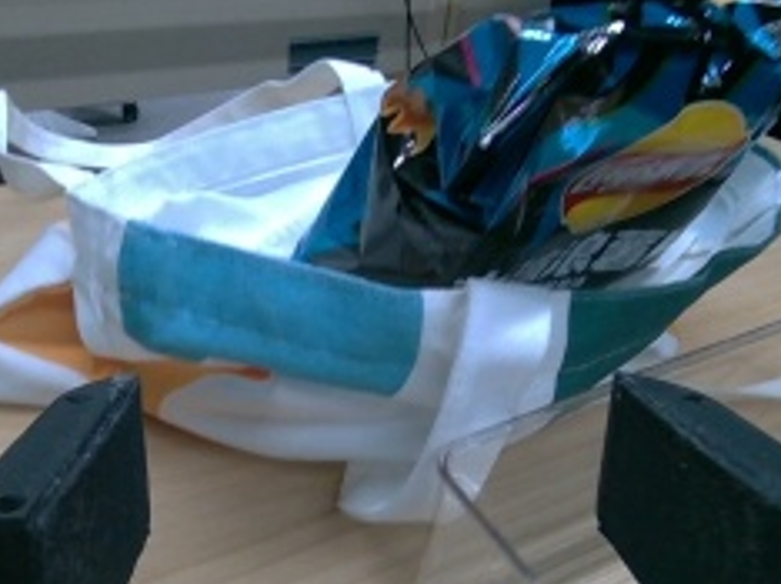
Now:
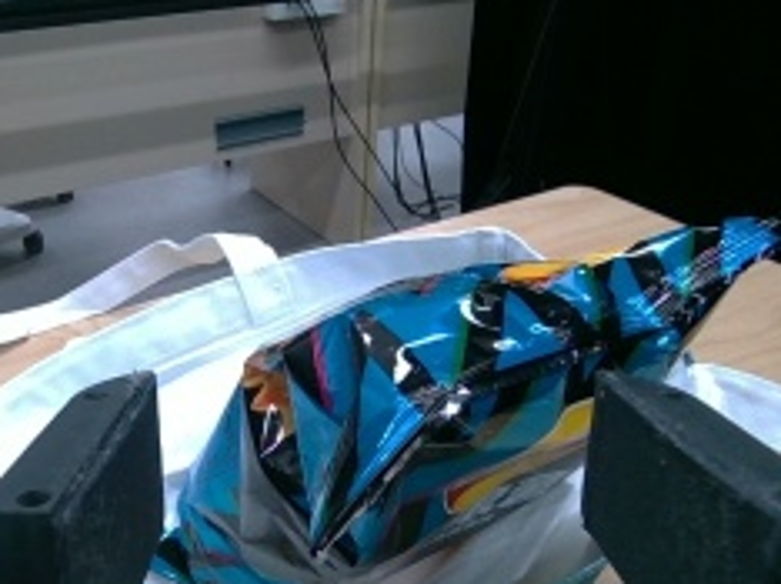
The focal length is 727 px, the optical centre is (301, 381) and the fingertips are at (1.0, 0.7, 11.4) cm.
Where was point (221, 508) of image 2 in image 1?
[343, 240]
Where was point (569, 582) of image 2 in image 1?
[673, 289]
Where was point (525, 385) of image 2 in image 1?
[659, 59]
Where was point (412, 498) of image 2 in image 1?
[540, 173]
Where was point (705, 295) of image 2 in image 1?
out of view
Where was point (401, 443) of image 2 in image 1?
[559, 62]
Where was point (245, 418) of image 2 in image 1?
[378, 148]
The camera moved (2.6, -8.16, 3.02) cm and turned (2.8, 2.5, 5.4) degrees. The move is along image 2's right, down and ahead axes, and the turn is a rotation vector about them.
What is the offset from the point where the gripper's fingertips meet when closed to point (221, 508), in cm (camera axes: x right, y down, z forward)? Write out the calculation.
Match in image 1: (343, 240)
Lens distortion: small
Corrected for the turn = (343, 240) rotated by (-2.8, -2.5, -5.4) degrees = (299, 275)
Shift in y = 275 - 508 = -233 px
Pixels from centre = 275 - 381 = -106 px
Depth = (focal length * move down - pixels from centre * move ahead) / shift = (727 * (-8.16) - (-106) * 3.02) / (-233) = (-5932.32 - (-320.12)) / (-233) = -5612.2 / (-233) = 24.1 cm
Right of the camera = (x - centre x) * depth / focal length = (221 - 301) * 24.1 / 727 = -2.7 cm
Down from the camera = (y - centre y) * depth / focal length = (508 - 381) * 24.1 / 727 = 4.2 cm
From the fingertips = (right, down, depth) - fingertips = (-2.7, 4.2, 24.1) - (1.0, 0.7, 11.4) = (-3.7, 3.5, 12.7) cm
Between the fingers? no
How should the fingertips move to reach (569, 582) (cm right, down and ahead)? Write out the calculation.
Match in image 1: (673, 289)
Lens distortion: small
Corrected for the turn = (673, 289) rotated by (-2.8, -2.5, -5.4) degrees = (623, 294)
Shift in y = 294 - 582 = -288 px
Pixels from centre = 294 - 381 = -87 px
Depth = (focal length * move down - pixels from centre * move ahead) / shift = (727 * (-8.16) - (-87) * 3.02) / (-288) = (-5932.32 - (-262.74)) / (-288) = -5669.58 / (-288) = 19.7 cm
Right of the camera = (x - centre x) * depth / focal length = (569 - 301) * 19.7 / 727 = 7.3 cm
Down from the camera = (y - centre y) * depth / focal length = (582 - 381) * 19.7 / 727 = 5.4 cm
From the fingertips = (right, down, depth) - fingertips = (7.3, 5.4, 19.7) - (1.0, 0.7, 11.4) = (6.3, 4.7, 8.3) cm
Between the fingers? no
